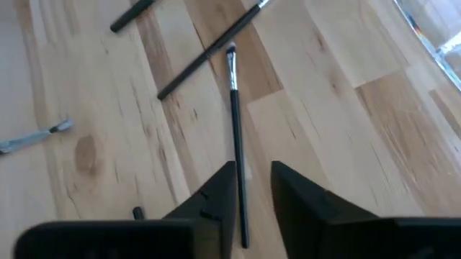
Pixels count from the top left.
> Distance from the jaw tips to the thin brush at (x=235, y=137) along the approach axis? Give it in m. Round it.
0.05 m.
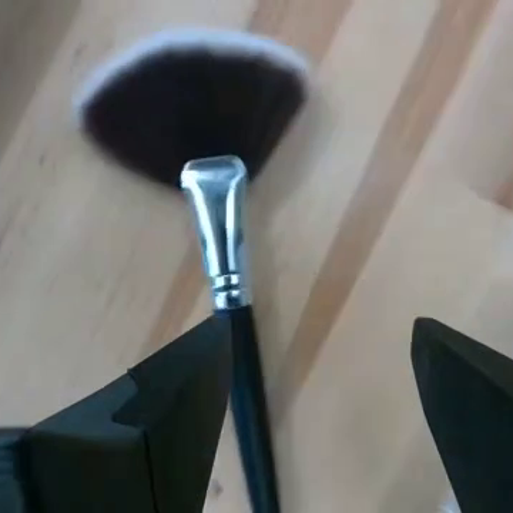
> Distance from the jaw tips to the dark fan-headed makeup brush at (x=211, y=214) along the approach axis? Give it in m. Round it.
0.04 m.
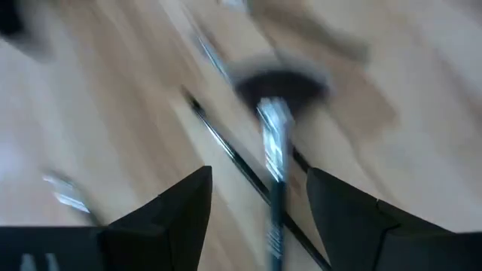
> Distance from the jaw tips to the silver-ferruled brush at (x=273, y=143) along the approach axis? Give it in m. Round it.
0.06 m.
